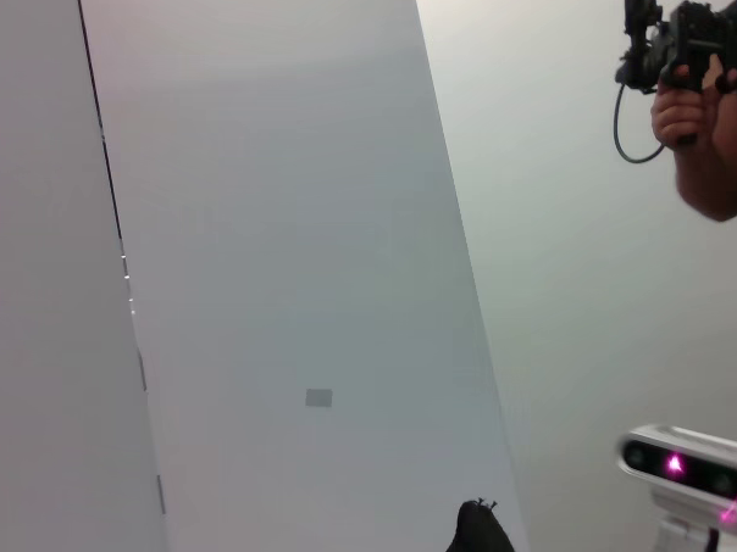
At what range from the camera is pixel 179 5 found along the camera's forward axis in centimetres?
92.3

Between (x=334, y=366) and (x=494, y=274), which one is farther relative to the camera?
(x=494, y=274)

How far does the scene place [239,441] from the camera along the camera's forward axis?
87.2 cm

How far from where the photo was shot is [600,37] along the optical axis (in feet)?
6.243

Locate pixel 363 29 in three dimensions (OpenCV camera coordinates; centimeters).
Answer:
(-0.7, -29.9, 90.2)

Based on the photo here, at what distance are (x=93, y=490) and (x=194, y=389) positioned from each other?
0.554ft

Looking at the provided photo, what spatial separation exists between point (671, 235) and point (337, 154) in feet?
4.100

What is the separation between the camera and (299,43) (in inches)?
35.71

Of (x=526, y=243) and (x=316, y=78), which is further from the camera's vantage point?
(x=526, y=243)

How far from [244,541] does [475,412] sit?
0.304 m

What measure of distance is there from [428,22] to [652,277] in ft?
2.869

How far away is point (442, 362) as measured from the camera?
2.829 ft

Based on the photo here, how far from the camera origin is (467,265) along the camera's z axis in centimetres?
87.1

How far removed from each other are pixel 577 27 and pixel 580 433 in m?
1.032

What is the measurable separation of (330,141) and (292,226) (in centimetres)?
11.2

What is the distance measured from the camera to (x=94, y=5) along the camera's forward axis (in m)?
0.931

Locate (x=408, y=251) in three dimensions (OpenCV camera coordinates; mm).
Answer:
(47, -29, 877)

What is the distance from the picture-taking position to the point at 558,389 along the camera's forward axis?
6.194 feet

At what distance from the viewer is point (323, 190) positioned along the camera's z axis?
891 mm

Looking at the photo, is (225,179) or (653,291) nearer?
(225,179)

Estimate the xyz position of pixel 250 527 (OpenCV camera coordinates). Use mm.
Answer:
(-136, 290, 863)
